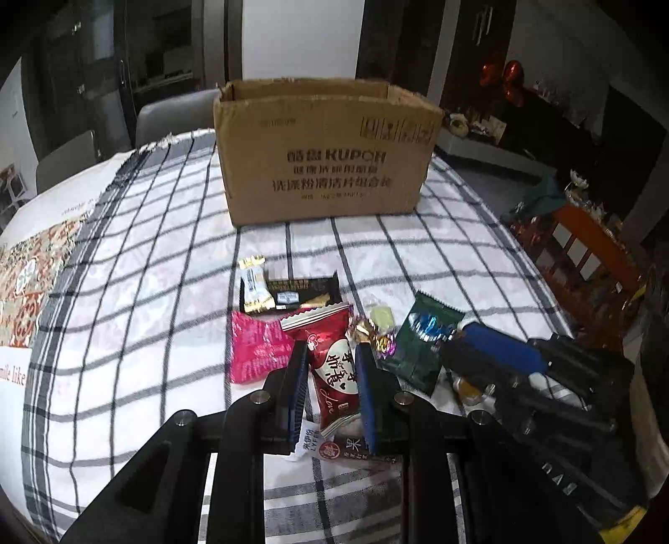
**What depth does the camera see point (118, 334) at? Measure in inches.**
Point (118, 334) has a depth from the camera of 7.4 in.

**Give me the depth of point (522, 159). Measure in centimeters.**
From the lens, point (522, 159) is about 195.4 cm away.

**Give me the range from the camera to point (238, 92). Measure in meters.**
Seen from the camera, point (238, 92) lies at a depth of 0.254 m.

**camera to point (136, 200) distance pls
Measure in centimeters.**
The distance between the lens and point (136, 200) is 32.0 cm.

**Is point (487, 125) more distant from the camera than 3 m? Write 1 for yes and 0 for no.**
0

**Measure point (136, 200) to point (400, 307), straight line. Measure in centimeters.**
The real-world distance between point (136, 200) and point (400, 307) is approximately 42.9 cm.

